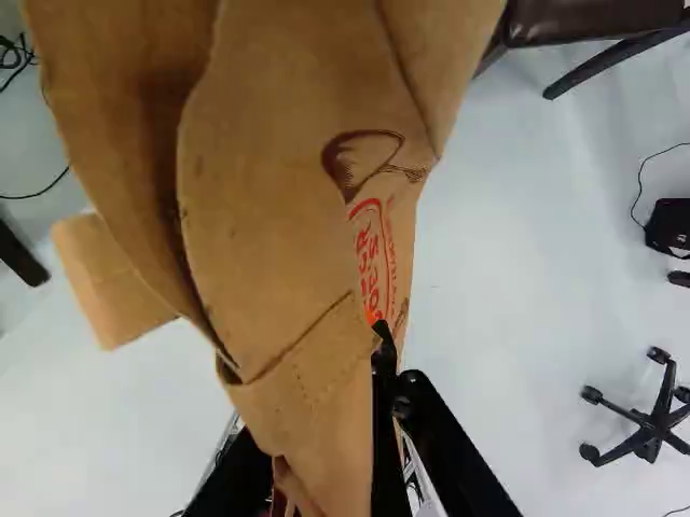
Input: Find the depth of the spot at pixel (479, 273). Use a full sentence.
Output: The estimated depth of the spot at pixel (479, 273) from the camera is 100.5 cm.
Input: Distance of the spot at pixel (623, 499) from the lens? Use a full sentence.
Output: The estimated depth of the spot at pixel (623, 499) from the camera is 139.4 cm.
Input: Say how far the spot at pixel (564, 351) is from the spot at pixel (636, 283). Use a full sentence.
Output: The vector from the spot at pixel (564, 351) to the spot at pixel (636, 283) has a length of 41.8 cm.
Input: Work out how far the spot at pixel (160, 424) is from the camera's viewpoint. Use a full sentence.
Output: The camera sees the spot at pixel (160, 424) at a depth of 104.6 cm.
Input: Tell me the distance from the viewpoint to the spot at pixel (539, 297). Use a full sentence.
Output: The z-distance from the camera to the spot at pixel (539, 297) is 105.1 cm.
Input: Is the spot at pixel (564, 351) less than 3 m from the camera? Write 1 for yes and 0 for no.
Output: 1
